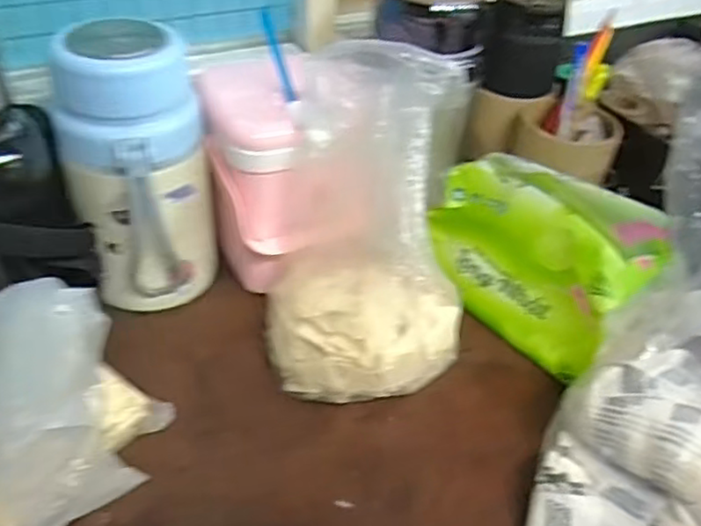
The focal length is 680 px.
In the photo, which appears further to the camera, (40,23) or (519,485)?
(40,23)

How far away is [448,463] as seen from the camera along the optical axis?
434 millimetres

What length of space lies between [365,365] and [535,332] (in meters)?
0.142

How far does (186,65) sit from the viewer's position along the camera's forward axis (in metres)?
0.459

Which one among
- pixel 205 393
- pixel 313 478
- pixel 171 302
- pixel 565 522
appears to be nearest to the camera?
pixel 565 522

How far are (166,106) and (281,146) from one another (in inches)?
3.11

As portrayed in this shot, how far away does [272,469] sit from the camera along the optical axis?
42.8 cm

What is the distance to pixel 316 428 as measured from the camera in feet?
1.489

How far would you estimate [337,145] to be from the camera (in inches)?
18.17

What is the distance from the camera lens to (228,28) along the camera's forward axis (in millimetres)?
558

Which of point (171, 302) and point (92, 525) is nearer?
point (92, 525)

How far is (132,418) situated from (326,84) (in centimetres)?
24.3

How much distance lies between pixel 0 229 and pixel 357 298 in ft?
0.737

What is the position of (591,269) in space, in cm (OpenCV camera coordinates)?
(16.2, 0.4, 45.7)

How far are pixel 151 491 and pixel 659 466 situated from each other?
0.295 m

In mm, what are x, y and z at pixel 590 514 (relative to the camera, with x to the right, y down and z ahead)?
(136, 142, 381)

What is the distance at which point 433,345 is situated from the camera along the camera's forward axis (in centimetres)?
46.4

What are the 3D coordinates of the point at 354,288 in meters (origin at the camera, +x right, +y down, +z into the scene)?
(0.003, 0.018, 0.483)

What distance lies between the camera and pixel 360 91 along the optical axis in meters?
0.440

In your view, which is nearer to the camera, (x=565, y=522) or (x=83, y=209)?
(x=565, y=522)

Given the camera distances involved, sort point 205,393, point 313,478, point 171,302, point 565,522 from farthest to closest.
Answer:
1. point 171,302
2. point 205,393
3. point 313,478
4. point 565,522

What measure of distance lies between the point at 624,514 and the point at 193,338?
0.314 meters

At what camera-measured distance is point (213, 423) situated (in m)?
0.450
